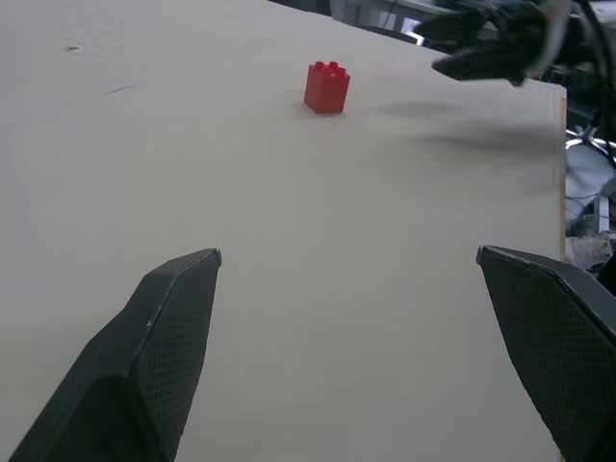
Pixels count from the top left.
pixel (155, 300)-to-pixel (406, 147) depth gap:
0.250m.
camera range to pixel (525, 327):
0.080m.
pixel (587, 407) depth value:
0.062m.
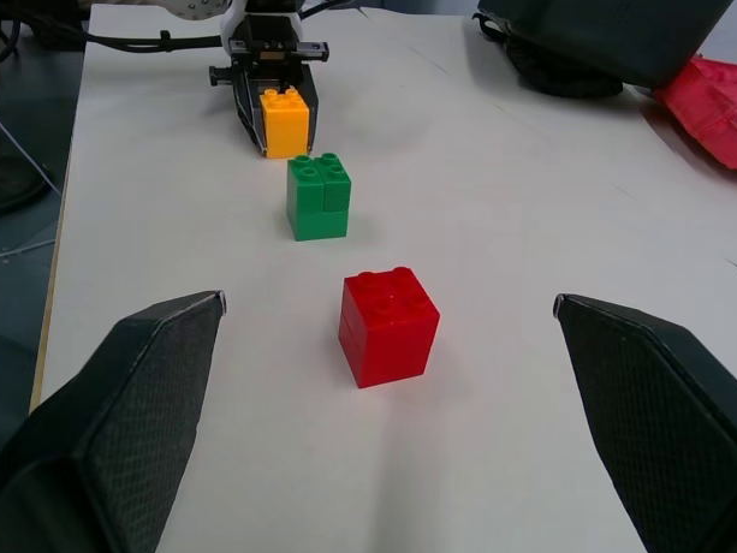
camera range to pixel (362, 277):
0.186m.
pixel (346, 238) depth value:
0.275m.
